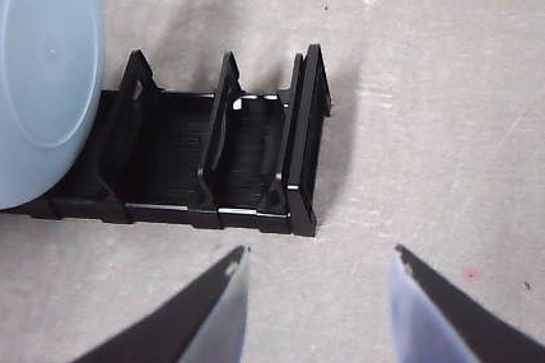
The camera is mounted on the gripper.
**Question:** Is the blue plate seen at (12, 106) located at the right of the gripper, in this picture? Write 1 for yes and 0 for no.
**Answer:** 0

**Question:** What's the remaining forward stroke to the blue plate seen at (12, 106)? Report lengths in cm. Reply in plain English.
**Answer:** The along-axis distance from the fingertips to the blue plate seen at (12, 106) works out to 20.0 cm.

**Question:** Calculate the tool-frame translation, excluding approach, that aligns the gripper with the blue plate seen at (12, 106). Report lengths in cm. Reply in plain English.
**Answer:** The alignment correction needed for the blue plate seen at (12, 106) in the tool frame is 17.0 cm to the left and 2.0 cm down.

